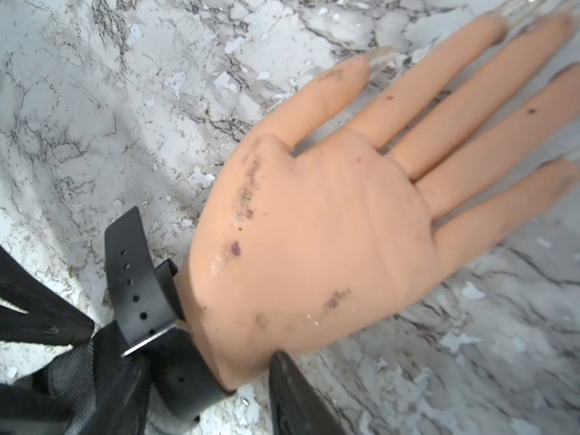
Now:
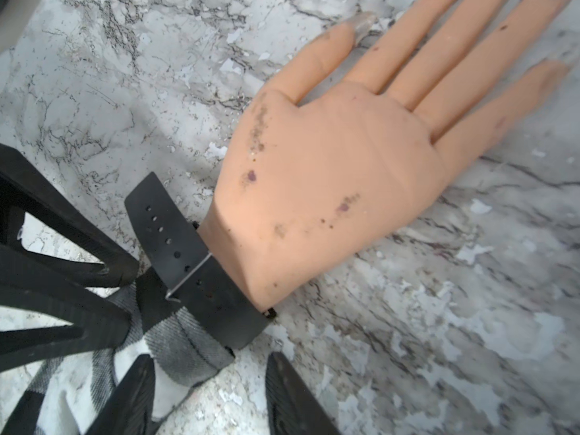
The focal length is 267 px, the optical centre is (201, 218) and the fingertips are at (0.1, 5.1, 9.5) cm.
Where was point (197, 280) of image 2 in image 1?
[161, 344]
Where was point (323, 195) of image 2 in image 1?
[311, 283]
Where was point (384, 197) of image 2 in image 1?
[375, 295]
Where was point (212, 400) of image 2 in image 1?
out of view
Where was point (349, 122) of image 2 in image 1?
[349, 190]
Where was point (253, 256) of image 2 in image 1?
[229, 344]
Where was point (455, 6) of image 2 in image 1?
[485, 59]
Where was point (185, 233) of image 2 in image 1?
[156, 293]
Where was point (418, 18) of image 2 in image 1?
[440, 66]
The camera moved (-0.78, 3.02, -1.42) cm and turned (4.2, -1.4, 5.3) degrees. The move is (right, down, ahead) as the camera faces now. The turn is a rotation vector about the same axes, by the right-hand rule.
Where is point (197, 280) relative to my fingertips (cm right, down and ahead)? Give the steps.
Same point in image 1: (161, 344)
Lens distortion: small
Without the rotation = (161, 344) rotated by (-4.2, 1.4, -5.3) degrees = (179, 371)
Disparity in y = 371 - 280 = 91 px
Pixels from centre = 371 - 218 = 153 px
Depth = (focal length * move down - pixels from centre * move ahead) / disparity = (267 * 3.02 - 153 * (-1.42)) / 91 = (806.34 - (-217.26)) / 91 = 1023.6 / 91 = 11.2 cm
Right of the camera: about -0.2 cm
Down from the camera: about 2.4 cm
Offset = (right, down, depth) - fingertips = (-0.2, 2.4, 11.2) - (0.1, 5.1, 9.5) = (-0.3, -2.7, 1.7) cm
Would closing now pinch that exact spot? no
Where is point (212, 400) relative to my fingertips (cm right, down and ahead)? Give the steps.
Same point in image 1: out of view, so can't triangulate
Depth by eye: about 14.1 cm
Right of the camera: about 0.5 cm
Down from the camera: about 9.0 cm
Offset = (right, down, depth) - fingertips = (0.5, 9.0, 14.1) - (0.1, 5.1, 9.5) = (0.4, 3.9, 4.6) cm
Would closing now pinch that exact spot? no
